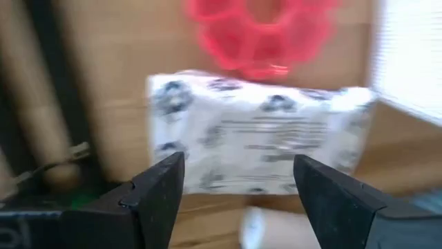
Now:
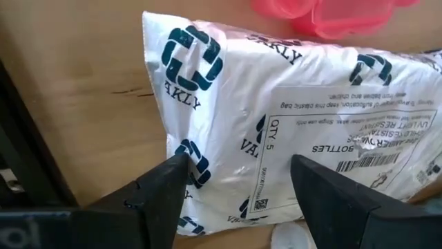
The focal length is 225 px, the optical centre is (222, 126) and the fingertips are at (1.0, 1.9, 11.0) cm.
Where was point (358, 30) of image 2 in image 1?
[276, 74]
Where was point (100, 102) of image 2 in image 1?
[129, 113]
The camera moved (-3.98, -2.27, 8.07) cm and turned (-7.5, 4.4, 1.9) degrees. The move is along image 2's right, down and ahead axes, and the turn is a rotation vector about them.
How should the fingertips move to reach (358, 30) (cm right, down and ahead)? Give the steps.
Match in image 1: (276, 74)
Lens distortion: small
Corrected for the turn = (276, 74) rotated by (7.5, -4.4, -1.9) degrees = (258, 41)
Shift in x = 258 - 358 = -100 px
Pixels from centre = 258 - 222 = 36 px
Depth = (focal length * move right - pixels from centre * move ahead) / shift = (225 * (-3.98) - 36 * 8.07) / (-100) = (-895.5 - 290.52) / (-100) = -1186.02 / (-100) = 11.9 cm
Right of the camera = (x - centre x) * depth / focal length = (358 - 222) * 11.9 / 225 = 7.2 cm
Down from the camera = (y - centre y) * depth / focal length = (30 - 126) * 11.9 / 225 = -5.1 cm
Offset = (right, down, depth) - fingertips = (7.2, -5.1, 11.9) - (1.0, 1.9, 11.0) = (6.2, -7.0, 0.9) cm
Would the fingertips close on that exact spot? no
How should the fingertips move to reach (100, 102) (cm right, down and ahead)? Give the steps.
Match in image 1: (129, 113)
Lens distortion: small
Corrected for the turn = (129, 113) rotated by (7.5, -4.4, -1.9) degrees = (105, 86)
Shift in y = 86 - 102 = -16 px
Pixels from centre = 86 - 126 = -40 px
Depth = (focal length * move down - pixels from centre * move ahead) / shift = (225 * (-2.27) - (-40) * 8.07) / (-16) = (-510.75 - (-322.8)) / (-16) = -187.95 / (-16) = 11.7 cm
Right of the camera = (x - centre x) * depth / focal length = (100 - 222) * 11.7 / 225 = -6.3 cm
Down from the camera = (y - centre y) * depth / focal length = (102 - 126) * 11.7 / 225 = -1.2 cm
Offset = (right, down, depth) - fingertips = (-6.3, -1.2, 11.7) - (1.0, 1.9, 11.0) = (-7.3, -3.1, 0.7) cm
Would the fingertips close on that exact spot? no
